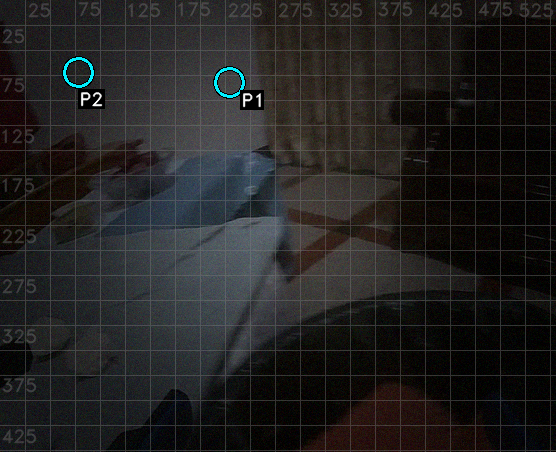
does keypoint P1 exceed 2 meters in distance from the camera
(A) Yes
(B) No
A
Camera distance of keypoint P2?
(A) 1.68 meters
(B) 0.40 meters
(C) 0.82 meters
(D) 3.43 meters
A
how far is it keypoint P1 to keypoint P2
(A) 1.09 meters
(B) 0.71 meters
A
